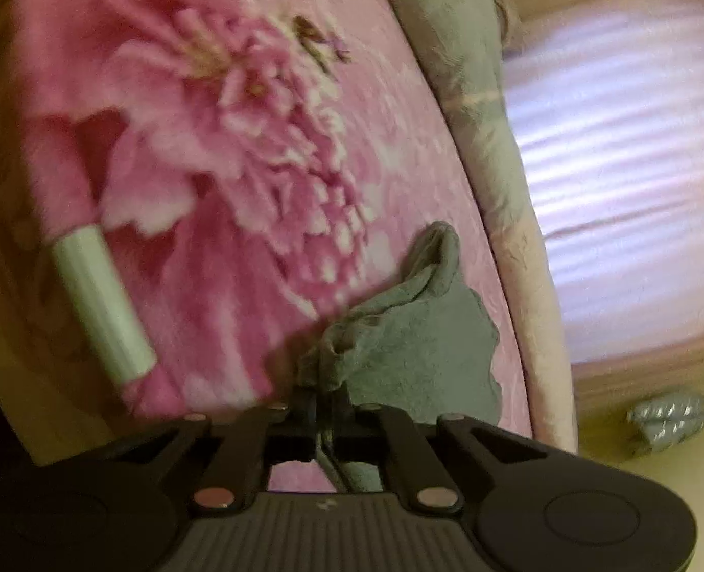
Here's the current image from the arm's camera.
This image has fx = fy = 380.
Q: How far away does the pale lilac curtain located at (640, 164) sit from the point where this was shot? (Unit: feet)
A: 4.7 feet
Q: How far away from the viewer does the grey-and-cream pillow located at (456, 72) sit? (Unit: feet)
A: 2.1 feet
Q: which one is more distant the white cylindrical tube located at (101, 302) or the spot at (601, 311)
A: The spot at (601, 311)
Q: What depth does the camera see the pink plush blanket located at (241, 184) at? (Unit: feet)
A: 0.5 feet
